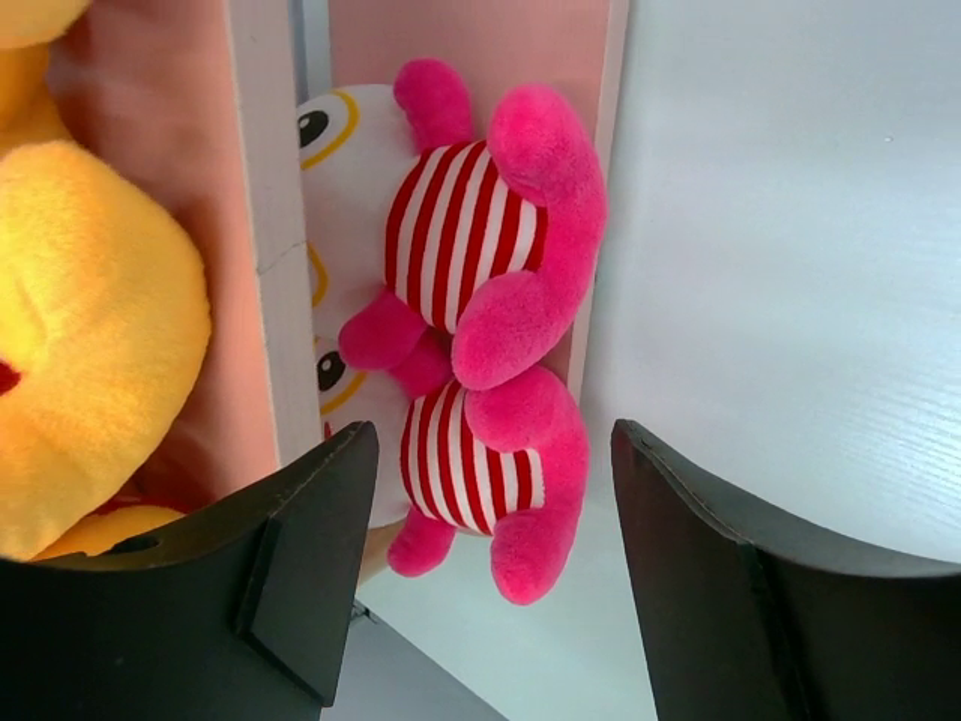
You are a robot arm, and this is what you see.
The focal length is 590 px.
In a horizontally flipped copy of this photo, which side would the yellow toy at (105, 314) be on compared with the pink-striped stuffed toy at (455, 241), right or left?
right
Camera's view: is rightward or leftward the way to push the yellow toy at (105, 314) so it ends up touching the pink-striped stuffed toy at (455, 241)?
rightward
To make 'the yellow toy at (105, 314) is ___ the camera than the pink-striped stuffed toy at (455, 241)' true, which would you put in the blank, closer to or farther from?
closer to
